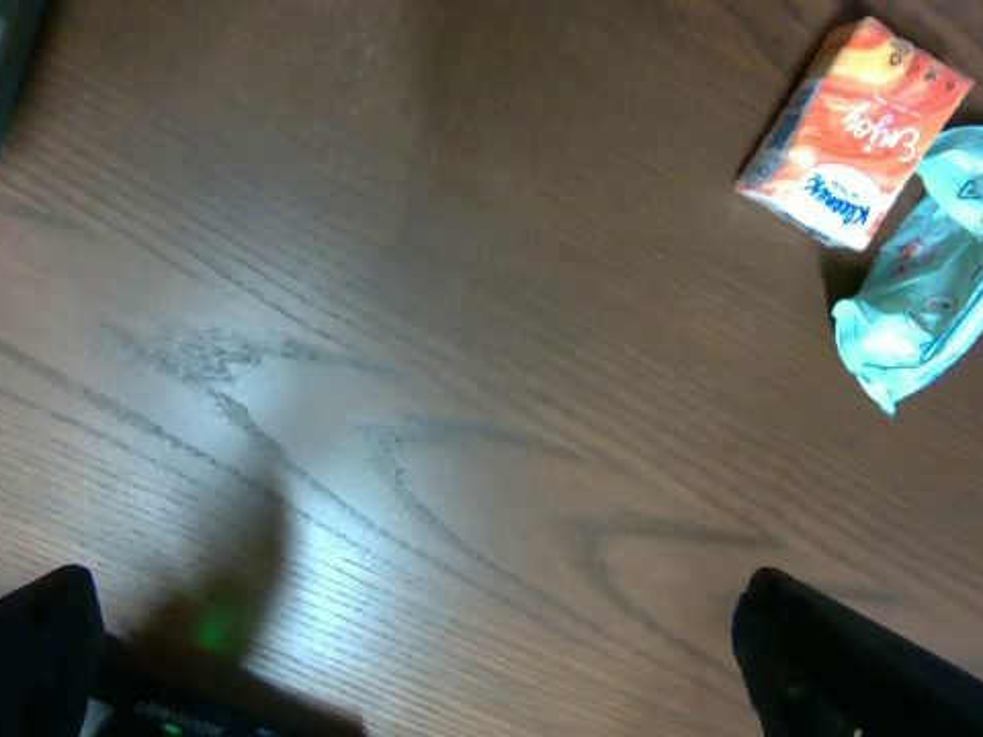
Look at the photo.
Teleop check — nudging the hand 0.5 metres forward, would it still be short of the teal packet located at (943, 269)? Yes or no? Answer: No.
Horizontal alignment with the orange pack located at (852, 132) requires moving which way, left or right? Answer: Right.
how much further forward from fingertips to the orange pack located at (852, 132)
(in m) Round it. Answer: Approximately 0.20 metres.
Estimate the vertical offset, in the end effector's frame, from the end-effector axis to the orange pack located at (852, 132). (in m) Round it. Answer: Up by 0.04 metres.
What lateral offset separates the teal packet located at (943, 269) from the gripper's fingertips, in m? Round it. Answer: Right by 0.22 metres.
